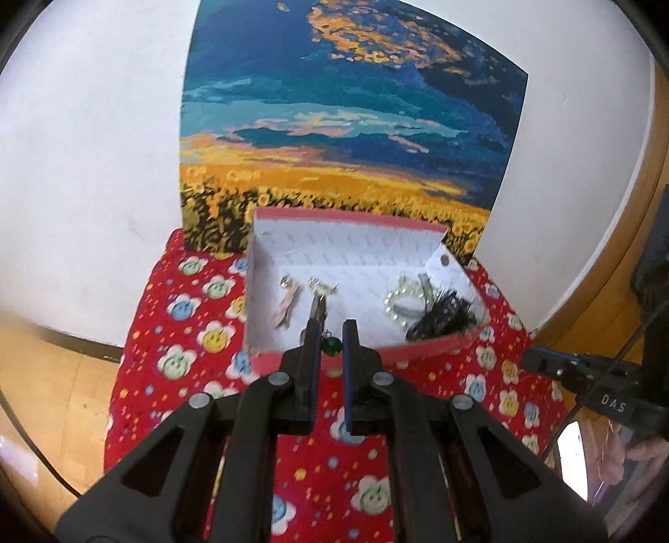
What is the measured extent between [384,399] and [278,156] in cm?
28.9

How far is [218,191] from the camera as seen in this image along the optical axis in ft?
0.972

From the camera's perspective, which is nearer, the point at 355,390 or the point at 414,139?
the point at 355,390

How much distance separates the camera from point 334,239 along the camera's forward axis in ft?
1.116

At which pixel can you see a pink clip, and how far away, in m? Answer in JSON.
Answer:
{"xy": [288, 304], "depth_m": 0.280}

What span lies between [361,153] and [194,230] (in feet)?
0.807

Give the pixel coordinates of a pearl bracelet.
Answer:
(399,293)

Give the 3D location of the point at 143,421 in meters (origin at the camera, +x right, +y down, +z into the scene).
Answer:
(-0.168, 0.139, 0.152)

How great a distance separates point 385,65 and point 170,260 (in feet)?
1.255

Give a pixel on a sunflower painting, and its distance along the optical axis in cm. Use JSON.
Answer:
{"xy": [347, 125], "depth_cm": 27.8}

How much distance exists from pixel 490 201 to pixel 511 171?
0.349 feet

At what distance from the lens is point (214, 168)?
27.8 centimetres

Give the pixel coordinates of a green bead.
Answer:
[332, 346]

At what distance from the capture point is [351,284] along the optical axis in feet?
1.125

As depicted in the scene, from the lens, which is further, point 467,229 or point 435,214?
point 467,229

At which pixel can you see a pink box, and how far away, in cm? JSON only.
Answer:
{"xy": [422, 350], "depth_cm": 24.8}

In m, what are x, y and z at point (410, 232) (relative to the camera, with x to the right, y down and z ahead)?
(0.112, -0.048, 0.348)

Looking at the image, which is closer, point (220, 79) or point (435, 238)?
point (220, 79)

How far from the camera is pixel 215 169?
0.279 metres

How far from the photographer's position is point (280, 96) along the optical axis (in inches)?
9.61

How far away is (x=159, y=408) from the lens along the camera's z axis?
16.7cm

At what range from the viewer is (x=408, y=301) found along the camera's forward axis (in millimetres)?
334
